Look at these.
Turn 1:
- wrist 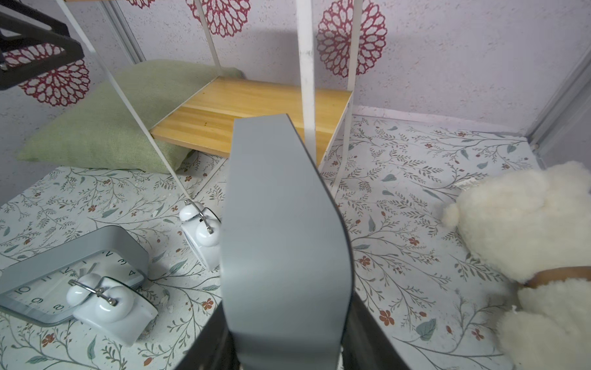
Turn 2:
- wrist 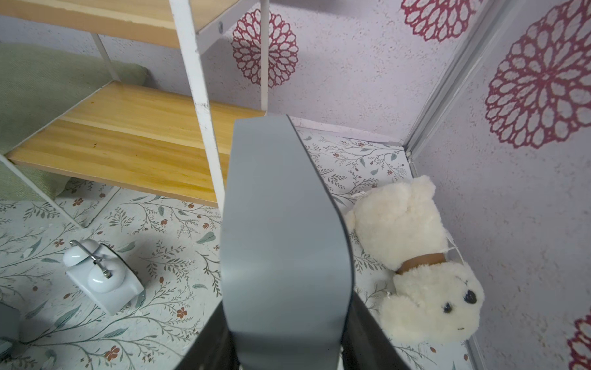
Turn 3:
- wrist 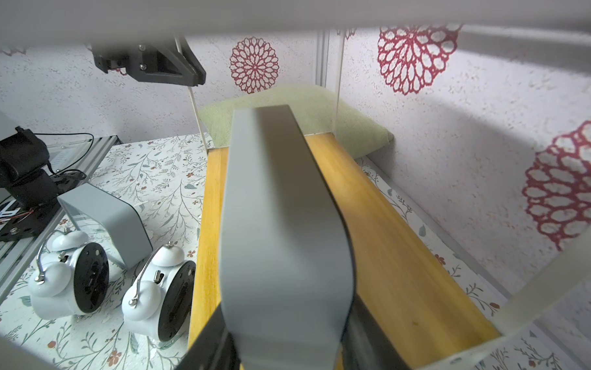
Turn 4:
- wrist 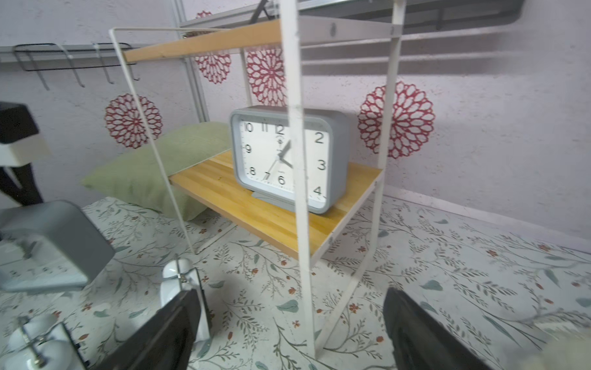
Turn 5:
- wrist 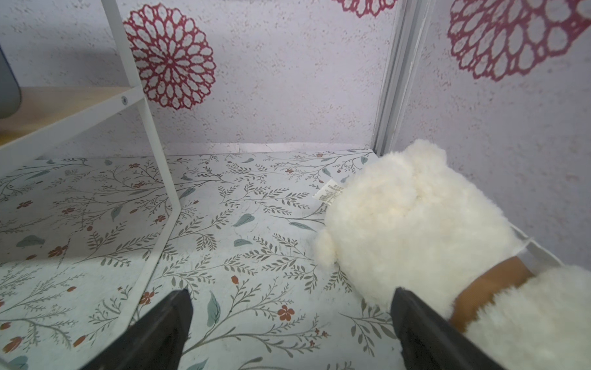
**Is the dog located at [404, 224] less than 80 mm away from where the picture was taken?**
no

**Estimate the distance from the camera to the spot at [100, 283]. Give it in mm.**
226

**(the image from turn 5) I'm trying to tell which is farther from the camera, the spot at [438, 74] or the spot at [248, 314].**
spot at [438, 74]

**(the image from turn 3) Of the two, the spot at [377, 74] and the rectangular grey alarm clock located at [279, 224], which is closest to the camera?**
rectangular grey alarm clock located at [279, 224]

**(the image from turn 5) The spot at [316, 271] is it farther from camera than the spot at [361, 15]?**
no

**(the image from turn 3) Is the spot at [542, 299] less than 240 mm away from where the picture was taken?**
yes

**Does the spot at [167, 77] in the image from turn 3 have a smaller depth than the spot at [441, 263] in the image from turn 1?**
yes

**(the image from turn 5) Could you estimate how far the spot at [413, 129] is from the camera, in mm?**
449

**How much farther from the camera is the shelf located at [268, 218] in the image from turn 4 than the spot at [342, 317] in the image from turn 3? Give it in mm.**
181

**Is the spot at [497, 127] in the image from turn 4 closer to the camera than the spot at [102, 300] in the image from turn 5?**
no

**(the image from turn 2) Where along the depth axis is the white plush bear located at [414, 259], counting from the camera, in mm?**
347

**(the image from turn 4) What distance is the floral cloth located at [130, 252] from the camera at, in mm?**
455

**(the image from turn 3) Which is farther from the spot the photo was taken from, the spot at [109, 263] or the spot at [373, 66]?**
spot at [373, 66]

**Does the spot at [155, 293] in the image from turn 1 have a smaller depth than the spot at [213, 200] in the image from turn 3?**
no

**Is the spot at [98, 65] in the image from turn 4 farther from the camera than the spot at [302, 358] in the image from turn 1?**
yes

